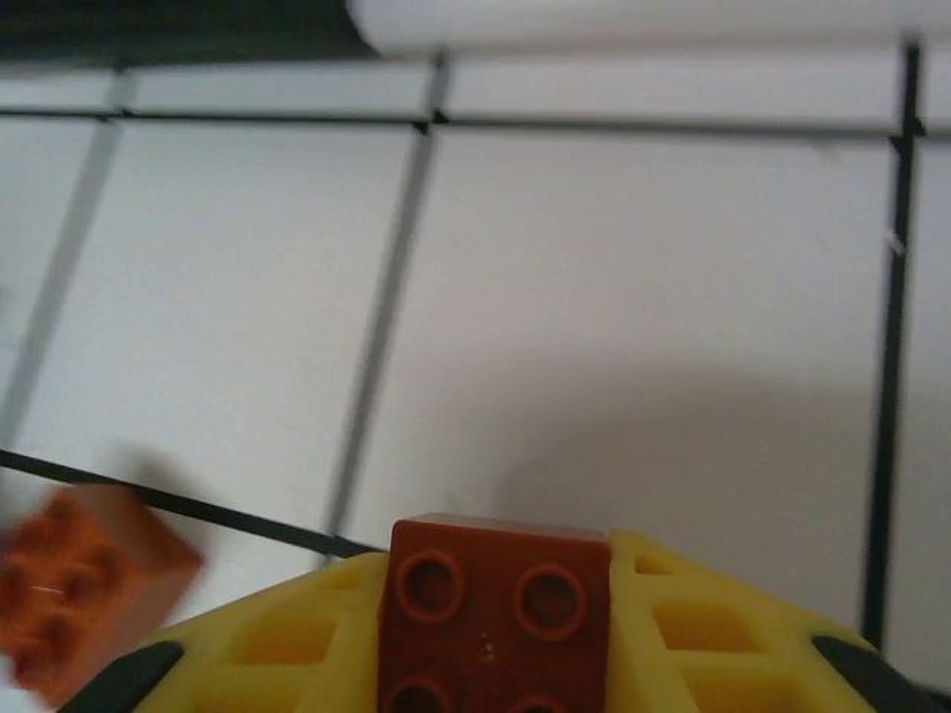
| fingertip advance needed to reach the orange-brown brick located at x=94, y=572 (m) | 0.015 |
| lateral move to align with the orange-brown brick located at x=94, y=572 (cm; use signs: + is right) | -7.7 |
